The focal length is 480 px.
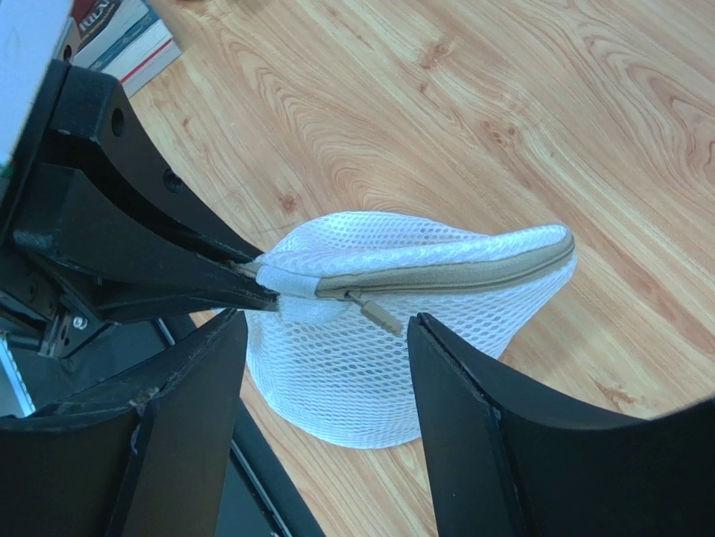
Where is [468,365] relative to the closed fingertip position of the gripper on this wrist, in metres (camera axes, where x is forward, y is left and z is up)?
(-0.050, -0.033, -0.003)

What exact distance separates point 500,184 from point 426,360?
0.26 metres

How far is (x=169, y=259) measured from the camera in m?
0.15

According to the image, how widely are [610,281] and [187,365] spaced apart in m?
0.31

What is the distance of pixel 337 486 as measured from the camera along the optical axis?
0.32 m

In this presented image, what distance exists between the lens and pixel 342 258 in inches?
6.98

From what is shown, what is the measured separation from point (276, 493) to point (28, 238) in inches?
10.89

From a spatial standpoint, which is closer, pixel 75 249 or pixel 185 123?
pixel 75 249

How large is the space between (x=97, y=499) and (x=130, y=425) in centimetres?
1.1

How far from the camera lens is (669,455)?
0.04 metres

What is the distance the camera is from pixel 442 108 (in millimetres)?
378

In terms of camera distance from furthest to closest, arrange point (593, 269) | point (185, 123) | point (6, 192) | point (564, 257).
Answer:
point (185, 123)
point (593, 269)
point (564, 257)
point (6, 192)

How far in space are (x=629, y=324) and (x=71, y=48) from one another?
1.088ft

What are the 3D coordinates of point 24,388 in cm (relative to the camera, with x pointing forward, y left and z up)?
(37.6, 27.5, -9.9)

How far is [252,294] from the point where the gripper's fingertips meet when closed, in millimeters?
49

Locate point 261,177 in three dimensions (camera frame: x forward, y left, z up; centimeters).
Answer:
(39.1, 7.9, 7.4)

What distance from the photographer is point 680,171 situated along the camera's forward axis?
13.24 inches

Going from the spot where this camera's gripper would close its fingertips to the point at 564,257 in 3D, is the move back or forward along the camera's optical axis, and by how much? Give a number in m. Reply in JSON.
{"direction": "forward", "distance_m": 0.039}

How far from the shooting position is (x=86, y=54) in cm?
40.0

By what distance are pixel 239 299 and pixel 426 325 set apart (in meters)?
0.09

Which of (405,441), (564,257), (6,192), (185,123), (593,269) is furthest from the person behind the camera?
(185,123)

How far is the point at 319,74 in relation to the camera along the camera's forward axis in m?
0.41

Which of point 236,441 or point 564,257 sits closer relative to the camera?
point 564,257

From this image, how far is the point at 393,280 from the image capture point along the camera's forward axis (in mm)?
174

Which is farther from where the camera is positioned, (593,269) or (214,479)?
(593,269)

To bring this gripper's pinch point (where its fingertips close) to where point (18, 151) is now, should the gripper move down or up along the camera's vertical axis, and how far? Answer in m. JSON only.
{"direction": "up", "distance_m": 0.044}

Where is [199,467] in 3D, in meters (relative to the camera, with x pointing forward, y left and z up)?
(0.101, 0.034, -0.043)
